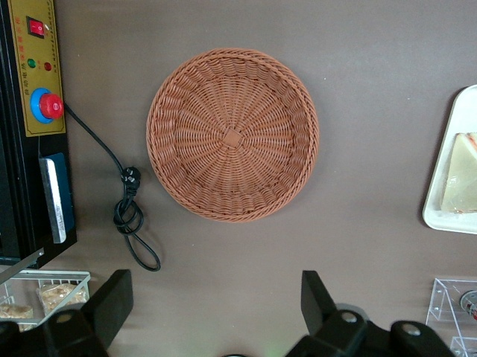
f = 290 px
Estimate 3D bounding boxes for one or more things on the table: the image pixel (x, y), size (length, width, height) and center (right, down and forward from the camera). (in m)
- round wicker basket: [232, 134]; [0.280, 0.280, 0.056]; [-0.011, -0.071, 0.511] m

